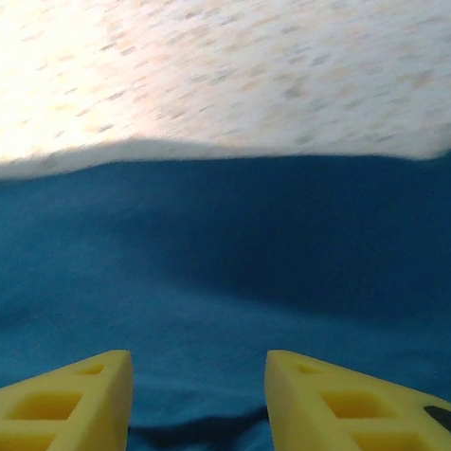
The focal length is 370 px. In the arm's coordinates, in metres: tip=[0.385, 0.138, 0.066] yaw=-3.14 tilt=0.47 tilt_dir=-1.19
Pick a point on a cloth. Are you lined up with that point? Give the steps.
Cloth: at (191, 284)
Spot straight below the gripper: (220, 321)
Gap right in the image: about -0.011 m
Gap up in the image: about 0.013 m
Image right, in the arm's axes = (cos(yaw), sin(yaw)) = (cos(-3.14), sin(-3.14)) = (-1.000, -0.002)
Image up, in the arm's axes = (-sin(yaw), cos(yaw)) = (0.002, -1.000)
Move = gap right * image right + gap up * image up = -0.011 * (-1.000, -0.002) + 0.013 * (0.002, -1.000) = (0.011, -0.013) m
Target = tip + move = (0.385, 0.138) + (0.011, -0.013) = (0.396, 0.125) m
Length of the move = sqrt(0.011^2 + (-0.013)^2) = 0.017 m
Lined up (within 0.02 m)? 0.017 < 0.02, so yes
